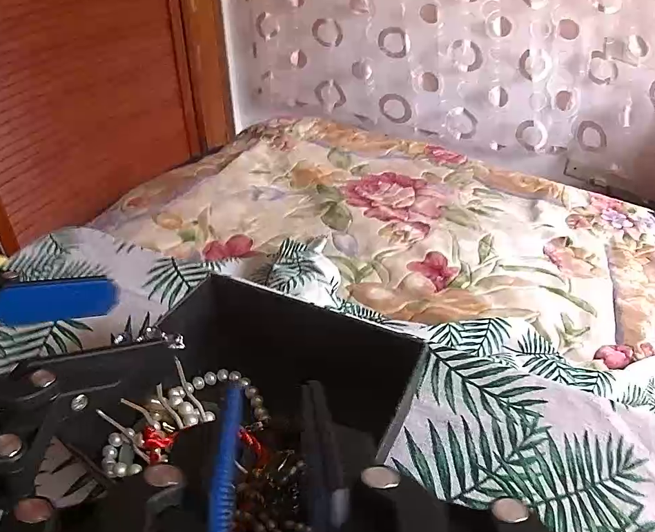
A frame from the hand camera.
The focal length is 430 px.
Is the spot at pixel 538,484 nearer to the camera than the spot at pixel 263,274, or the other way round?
The spot at pixel 538,484.
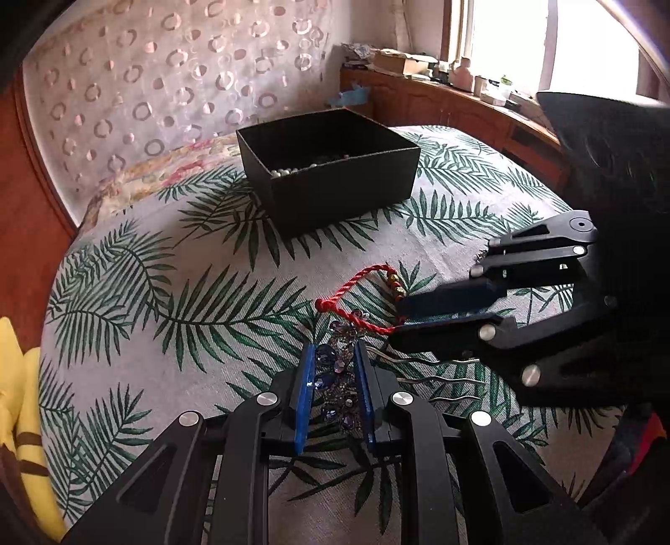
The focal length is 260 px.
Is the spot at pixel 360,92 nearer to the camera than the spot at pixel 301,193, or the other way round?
The spot at pixel 301,193.
